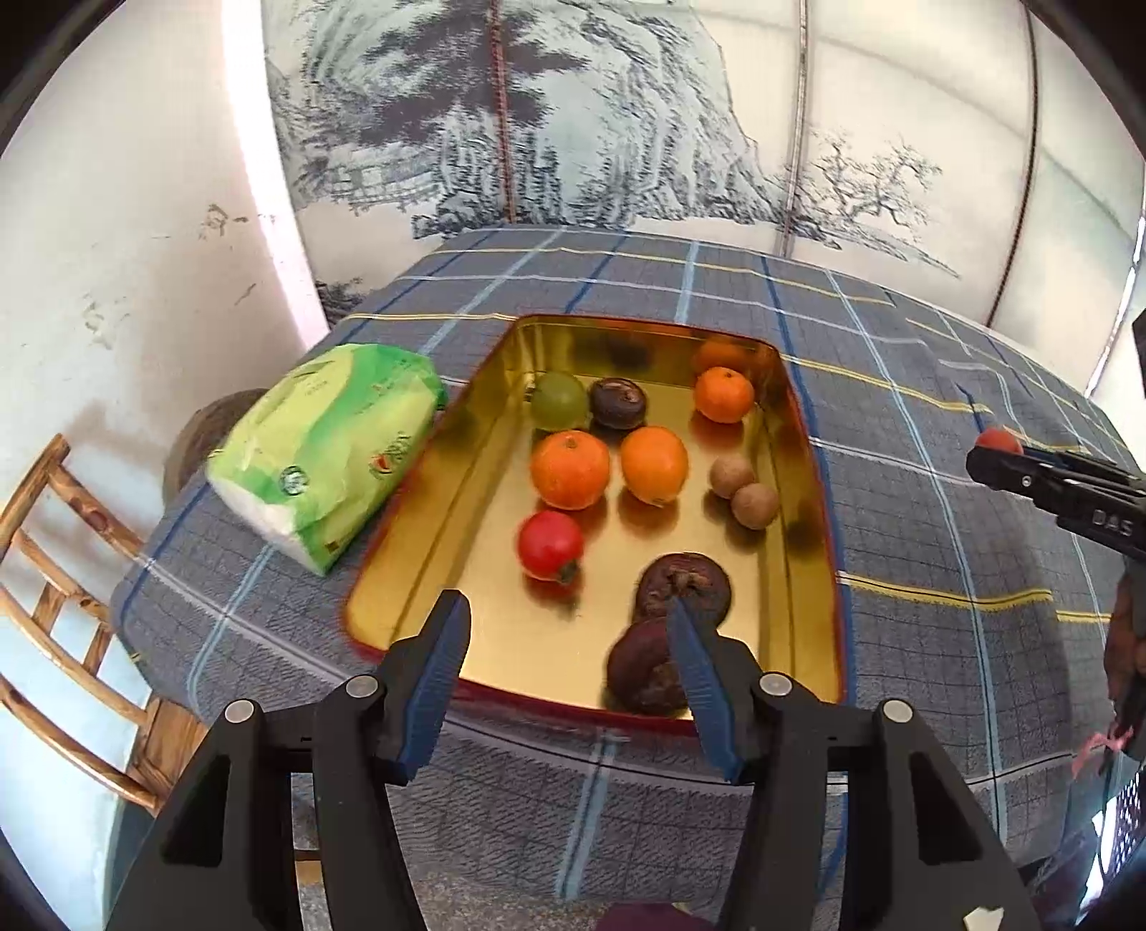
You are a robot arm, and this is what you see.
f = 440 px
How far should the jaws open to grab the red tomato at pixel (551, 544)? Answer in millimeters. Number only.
28
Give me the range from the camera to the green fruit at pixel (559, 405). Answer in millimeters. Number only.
251
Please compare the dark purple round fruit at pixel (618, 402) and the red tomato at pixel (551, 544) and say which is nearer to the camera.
red tomato
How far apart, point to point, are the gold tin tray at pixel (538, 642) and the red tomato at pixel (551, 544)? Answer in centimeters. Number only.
4.3
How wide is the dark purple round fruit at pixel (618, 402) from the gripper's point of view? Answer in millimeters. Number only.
34
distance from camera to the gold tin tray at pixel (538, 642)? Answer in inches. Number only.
7.2
